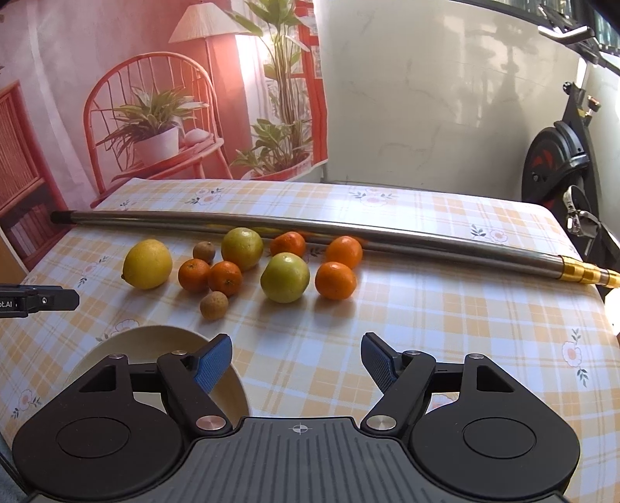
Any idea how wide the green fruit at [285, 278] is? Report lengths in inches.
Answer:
It's about 1.6 inches across.
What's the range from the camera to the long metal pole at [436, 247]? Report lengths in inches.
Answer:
I'd say 11.3 inches.
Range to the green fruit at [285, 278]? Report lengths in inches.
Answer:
10.2 inches, roughly.
